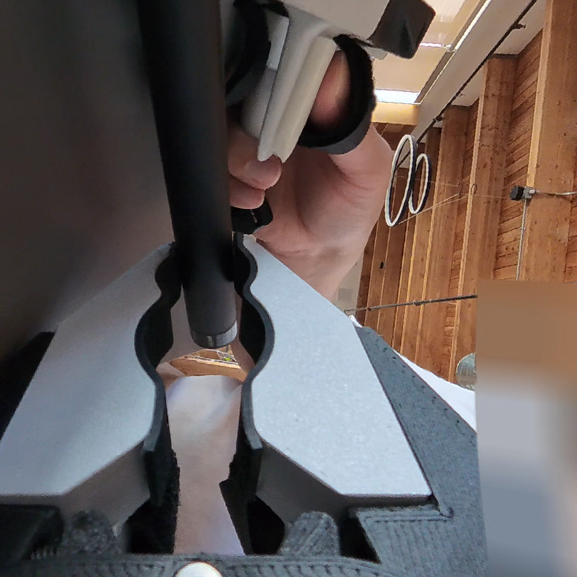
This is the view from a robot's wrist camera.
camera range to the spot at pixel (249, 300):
10.4 cm
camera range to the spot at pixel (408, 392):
8.5 cm
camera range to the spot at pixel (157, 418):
7.2 cm
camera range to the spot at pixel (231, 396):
34.7 cm
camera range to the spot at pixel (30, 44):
7.7 cm
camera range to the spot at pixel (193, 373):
284.9 cm
